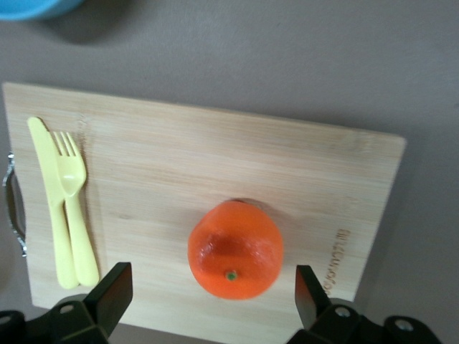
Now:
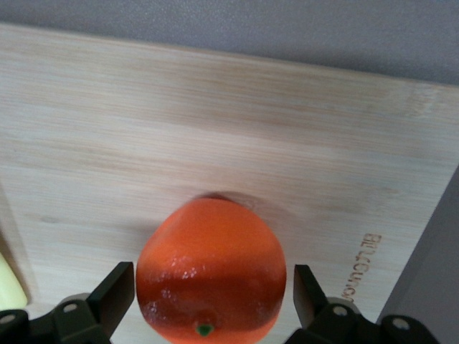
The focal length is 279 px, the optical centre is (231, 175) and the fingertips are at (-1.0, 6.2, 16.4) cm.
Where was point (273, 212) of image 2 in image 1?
[275, 213]
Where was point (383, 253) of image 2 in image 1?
[352, 244]
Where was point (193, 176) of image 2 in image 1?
[223, 187]
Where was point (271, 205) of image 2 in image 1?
[273, 208]
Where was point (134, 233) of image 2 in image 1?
[181, 227]
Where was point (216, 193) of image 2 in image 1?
[238, 199]
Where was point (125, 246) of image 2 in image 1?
[173, 237]
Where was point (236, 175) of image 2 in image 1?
[251, 187]
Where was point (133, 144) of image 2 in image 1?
[186, 166]
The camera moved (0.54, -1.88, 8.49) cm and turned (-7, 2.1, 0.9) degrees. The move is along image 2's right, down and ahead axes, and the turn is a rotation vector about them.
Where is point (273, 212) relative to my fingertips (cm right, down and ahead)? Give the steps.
Same point in image 1: (275, 213)
Lens distortion: small
Without the rotation = (275, 213) rotated by (7, -2.1, -0.9) degrees = (265, 178)
Parallax in y = 178 - 212 = -34 px
Pixels from centre = 178 - 175 = 3 px
Depth = (focal length × move down - pixels from centre × move ahead) / parallax = (279 × (-1.88) - 3 × 8.49) / (-34) = (-524.52 - 25.47) / (-34) = -549.99 / (-34) = 16.2 cm
Right of the camera = (x - centre x) × depth / focal length = (273 - 231) × 16.2 / 279 = 2.4 cm
Down from the camera = (y - centre y) × depth / focal length = (212 - 175) × 16.2 / 279 = 2.1 cm
Offset = (right, down, depth) - fingertips = (2.4, 2.1, 16.2) - (-1.0, 6.2, 16.4) = (3.4, -4.1, -0.2) cm
Would closing now pinch that exact spot? no
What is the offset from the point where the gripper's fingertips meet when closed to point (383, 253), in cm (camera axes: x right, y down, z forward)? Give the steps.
Same point in image 1: (352, 244)
Lens distortion: small
Without the rotation = (352, 244) rotated by (7, -2.1, -0.9) degrees = (338, 206)
Parallax in y = 206 - 253 = -47 px
Pixels from centre = 206 - 175 = 31 px
Depth = (focal length × move down - pixels from centre × move ahead) / parallax = (279 × (-1.88) - 31 × 8.49) / (-47) = (-524.52 - 263.19) / (-47) = -787.71 / (-47) = 16.8 cm
Right of the camera = (x - centre x) × depth / focal length = (383 - 231) × 16.8 / 279 = 9.2 cm
Down from the camera = (y - centre y) × depth / focal length = (253 - 175) × 16.8 / 279 = 4.7 cm
Offset = (right, down, depth) - fingertips = (9.2, 4.7, 16.8) - (-1.0, 6.2, 16.4) = (10.2, -1.5, 0.4) cm
Would closing now pinch that exact spot? no
